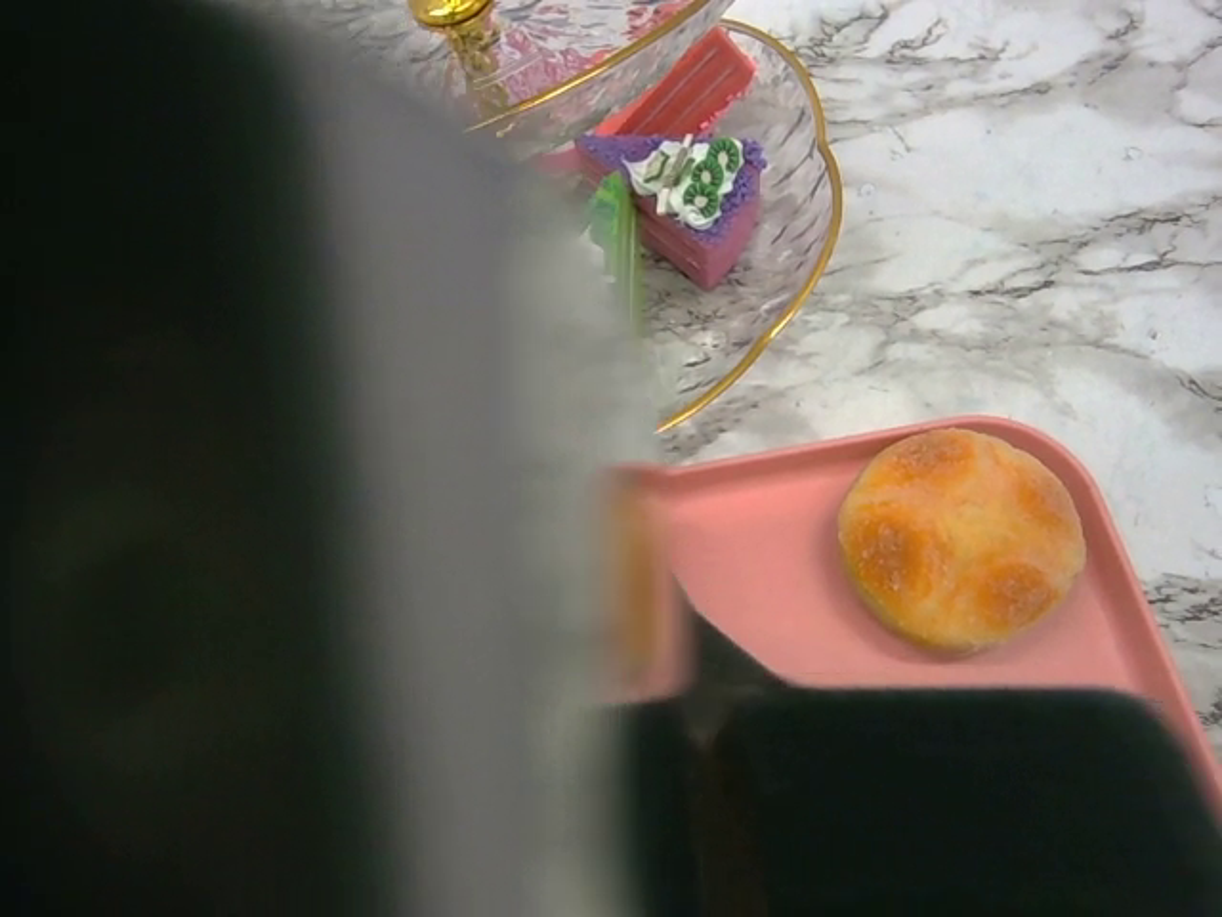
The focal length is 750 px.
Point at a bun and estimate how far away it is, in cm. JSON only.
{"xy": [961, 533], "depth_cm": 20.5}
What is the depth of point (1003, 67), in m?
0.32
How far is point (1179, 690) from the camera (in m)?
0.20
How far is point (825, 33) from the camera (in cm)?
34.7
